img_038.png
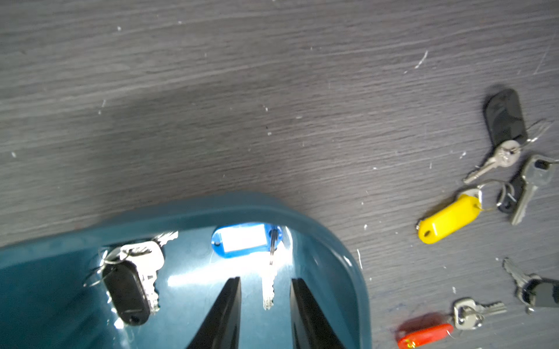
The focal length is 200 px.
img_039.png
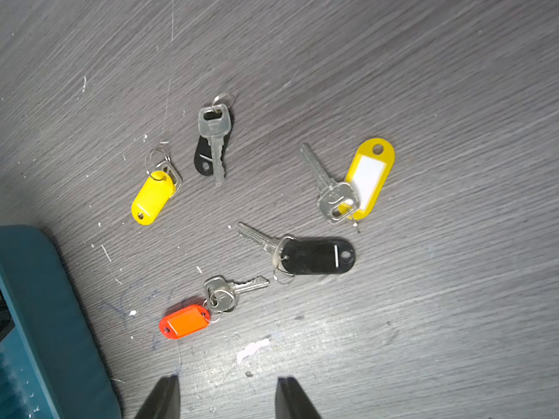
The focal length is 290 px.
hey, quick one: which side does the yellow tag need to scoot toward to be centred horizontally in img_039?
right
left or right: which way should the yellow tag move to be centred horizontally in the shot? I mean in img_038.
left
